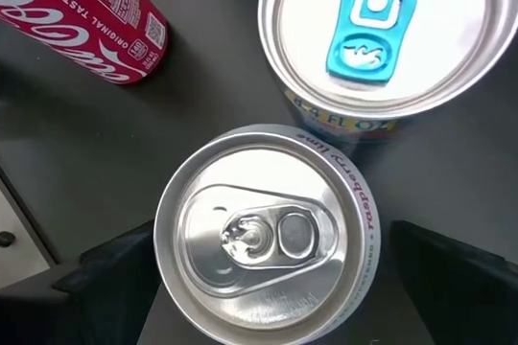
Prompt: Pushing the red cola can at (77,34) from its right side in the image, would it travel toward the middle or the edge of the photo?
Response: the edge

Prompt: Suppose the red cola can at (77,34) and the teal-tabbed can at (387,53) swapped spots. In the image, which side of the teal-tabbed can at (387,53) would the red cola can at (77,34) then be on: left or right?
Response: right

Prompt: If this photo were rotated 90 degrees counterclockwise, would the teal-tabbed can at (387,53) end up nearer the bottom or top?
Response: top

